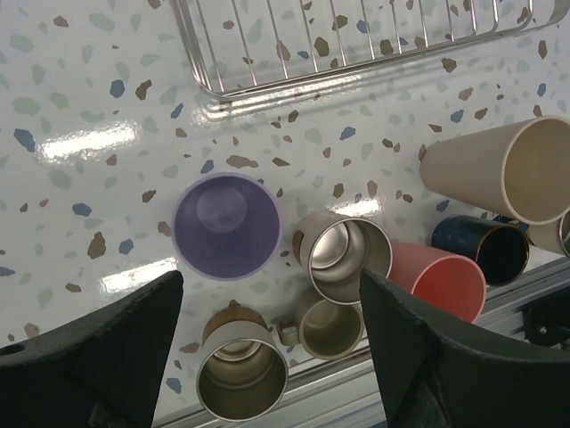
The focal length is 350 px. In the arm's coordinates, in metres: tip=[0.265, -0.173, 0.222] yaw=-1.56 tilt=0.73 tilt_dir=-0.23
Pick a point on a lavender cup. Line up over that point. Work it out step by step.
Lavender cup: pixel (226, 225)
Going straight down, the gripper lands at: (235, 213)
Error right in the image ≈ -0.009 m
Error up in the image ≈ -0.012 m
Image right, in the arm's axes = (cos(yaw), sin(yaw)) = (cos(-1.56), sin(-1.56)) = (0.011, -1.000)
Image up, in the arm's axes = (-sin(yaw), cos(yaw)) = (1.000, 0.011)
Move = error right × image right + error up × image up = -0.009 × (0.011, -1.000) + (-0.012) × (1.000, 0.011) = (-0.012, 0.009) m
Target = tip + move = (0.265, -0.173) + (-0.012, 0.009) = (0.253, -0.164) m
Distance to move = √((-0.012)² + 0.009²) = 0.015 m
Lined up before moving (within 0.02 m)? 0.015 < 0.02, so yes
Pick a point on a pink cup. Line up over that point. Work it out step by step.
Pink cup: pixel (443, 278)
Going straight down, the gripper lands at: (235, 213)
Error right in the image ≈ 0.200 m
Error up in the image ≈ -0.062 m
Image right, in the arm's axes = (cos(yaw), sin(yaw)) = (cos(-1.56), sin(-1.56)) = (0.011, -1.000)
Image up, in the arm's axes = (-sin(yaw), cos(yaw)) = (1.000, 0.011)
Move = error right × image right + error up × image up = 0.200 × (0.011, -1.000) + (-0.062) × (1.000, 0.011) = (-0.060, -0.201) m
Target = tip + move = (0.265, -0.173) + (-0.060, -0.201) = (0.205, -0.374) m
Distance to move = √((-0.060)² + (-0.201)²) = 0.210 m
Lined up before moving (within 0.02 m)? 0.210 ≥ 0.02, so no
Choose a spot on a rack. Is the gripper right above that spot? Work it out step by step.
Rack: pixel (264, 48)
Going straight down, the gripper lands at: (235, 213)
Error right in the image ≈ 0.029 m
Error up in the image ≈ 0.159 m
Image right, in the arm's axes = (cos(yaw), sin(yaw)) = (cos(-1.56), sin(-1.56)) = (0.011, -1.000)
Image up, in the arm's axes = (-sin(yaw), cos(yaw)) = (1.000, 0.011)
Move = error right × image right + error up × image up = 0.029 × (0.011, -1.000) + 0.159 × (1.000, 0.011) = (0.159, -0.027) m
Target = tip + move = (0.265, -0.173) + (0.159, -0.027) = (0.424, -0.200) m
Distance to move = √(0.159² + (-0.027)²) = 0.161 m
Lined up (within 0.02 m)? 0.161 ≥ 0.02, so no
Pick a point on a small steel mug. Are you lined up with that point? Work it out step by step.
Small steel mug: pixel (329, 329)
Going straight down, the gripper lands at: (235, 213)
Error right in the image ≈ 0.099 m
Error up in the image ≈ -0.128 m
Image right, in the arm's axes = (cos(yaw), sin(yaw)) = (cos(-1.56), sin(-1.56)) = (0.011, -1.000)
Image up, in the arm's axes = (-sin(yaw), cos(yaw)) = (1.000, 0.011)
Move = error right × image right + error up × image up = 0.099 × (0.011, -1.000) + (-0.128) × (1.000, 0.011) = (-0.127, -0.100) m
Target = tip + move = (0.265, -0.173) + (-0.127, -0.100) = (0.138, -0.273) m
Distance to move = √((-0.127)² + (-0.100)²) = 0.162 m
Lined up (within 0.02 m)? 0.162 ≥ 0.02, so no
